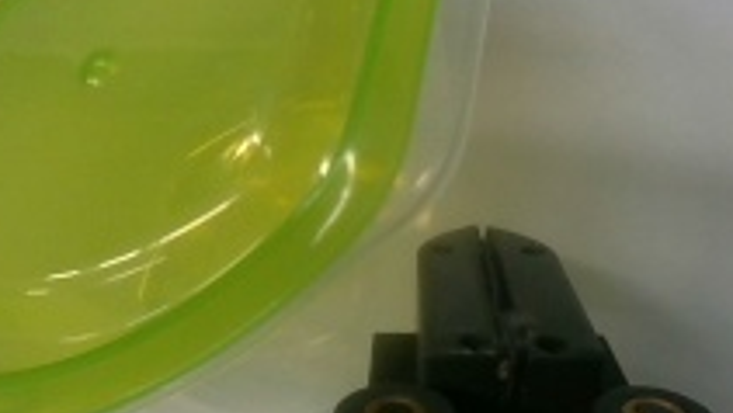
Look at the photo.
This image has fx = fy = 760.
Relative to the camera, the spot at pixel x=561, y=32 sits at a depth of 16 cm.
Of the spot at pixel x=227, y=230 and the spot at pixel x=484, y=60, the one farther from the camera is the spot at pixel x=484, y=60.
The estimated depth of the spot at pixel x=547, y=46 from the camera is 16 cm.
